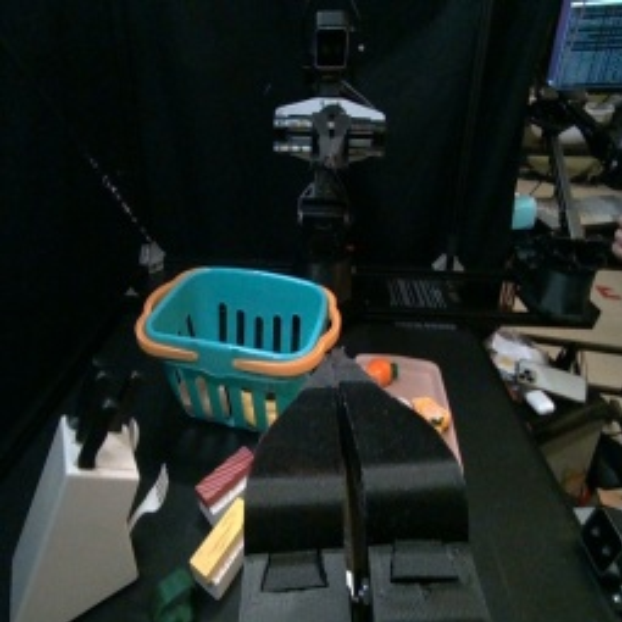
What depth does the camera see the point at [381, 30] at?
30.7 inches

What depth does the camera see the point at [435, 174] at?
34.0 inches

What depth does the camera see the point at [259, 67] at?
32.1 inches

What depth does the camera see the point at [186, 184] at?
35.7 inches

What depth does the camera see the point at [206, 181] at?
35.4 inches

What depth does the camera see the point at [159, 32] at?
31.7 inches

